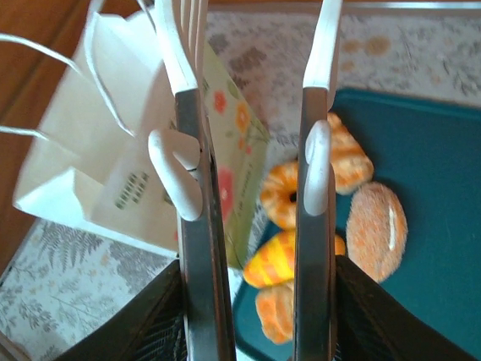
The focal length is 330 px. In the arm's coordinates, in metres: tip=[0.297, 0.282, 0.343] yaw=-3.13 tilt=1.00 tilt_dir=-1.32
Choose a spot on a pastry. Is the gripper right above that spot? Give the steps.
Pastry: pixel (376, 227)
Going straight down, the gripper lands at: (260, 273)
Offset right in the image ≈ 0.033 m
Offset up in the image ≈ 0.085 m
Image right, in the arm's axes = (cos(yaw), sin(yaw)) = (cos(-3.13), sin(-3.13)) = (-1.000, -0.012)
Image up, in the arm's axes = (-sin(yaw), cos(yaw)) = (0.012, -1.000)
Move = offset right × image right + offset up × image up = 0.033 × (-1.000, -0.012) + 0.085 × (0.012, -1.000) = (-0.032, -0.085) m
New position = tip + move = (0.297, 0.282) + (-0.032, -0.085) = (0.265, 0.197) m
Distance to move = √((-0.032)² + (-0.085)²) = 0.091 m
Lined up (within 0.02 m)? 0.091 ≥ 0.02, so no
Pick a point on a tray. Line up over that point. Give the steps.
Tray: pixel (450, 159)
Going straight down, the gripper lands at: (260, 273)
Offset right in the image ≈ 0.131 m
Offset up in the image ≈ 0.172 m
Image right, in the arm's axes = (cos(yaw), sin(yaw)) = (cos(-3.13), sin(-3.13)) = (-1.000, -0.012)
Image up, in the arm's axes = (-sin(yaw), cos(yaw)) = (0.012, -1.000)
Move = offset right × image right + offset up × image up = 0.131 × (-1.000, -0.012) + 0.172 × (0.012, -1.000) = (-0.129, -0.174) m
New position = tip + move = (0.297, 0.282) + (-0.129, -0.174) = (0.168, 0.108) m
Distance to move = √((-0.129)² + (-0.174)²) = 0.217 m
Lined up already (within 0.02 m)? 0.217 ≥ 0.02, so no
